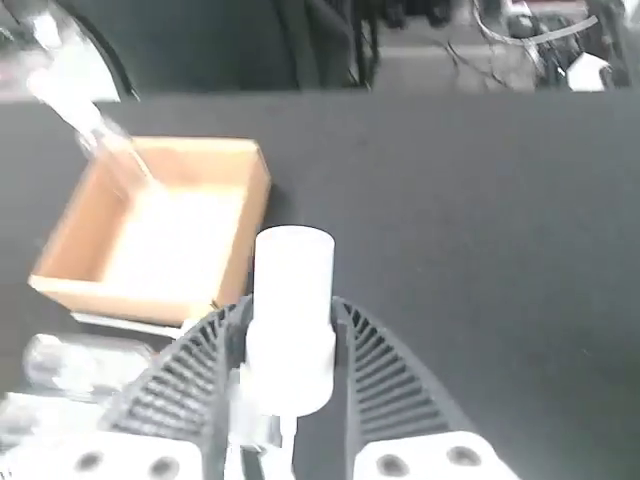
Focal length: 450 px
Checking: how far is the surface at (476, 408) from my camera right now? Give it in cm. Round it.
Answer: 29
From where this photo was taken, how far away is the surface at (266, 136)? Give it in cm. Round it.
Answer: 44
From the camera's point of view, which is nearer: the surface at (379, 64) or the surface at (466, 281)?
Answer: surface at (466, 281)
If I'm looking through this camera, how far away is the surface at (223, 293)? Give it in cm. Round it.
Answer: 32
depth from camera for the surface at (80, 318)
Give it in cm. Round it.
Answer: 38
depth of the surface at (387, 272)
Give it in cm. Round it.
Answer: 35
